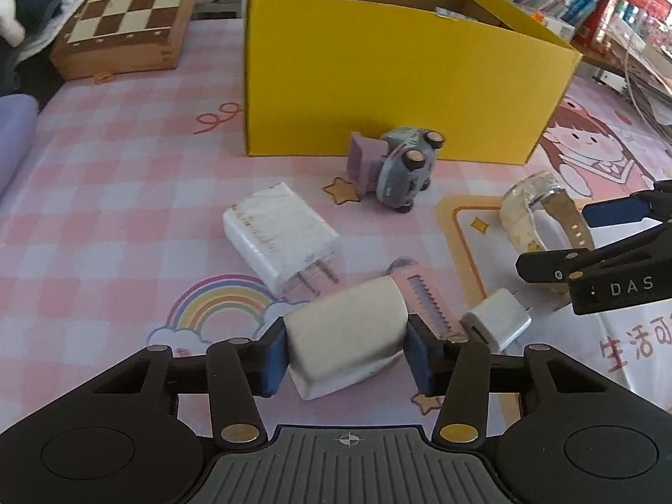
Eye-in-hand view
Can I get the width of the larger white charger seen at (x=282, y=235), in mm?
44 mm

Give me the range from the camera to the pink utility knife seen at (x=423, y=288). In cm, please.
19.1 cm

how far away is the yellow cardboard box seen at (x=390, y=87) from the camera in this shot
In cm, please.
22.9 cm

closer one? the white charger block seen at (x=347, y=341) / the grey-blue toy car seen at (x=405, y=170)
the white charger block

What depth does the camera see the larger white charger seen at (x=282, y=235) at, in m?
0.184 m

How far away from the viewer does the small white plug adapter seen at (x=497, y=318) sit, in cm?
17.3 cm

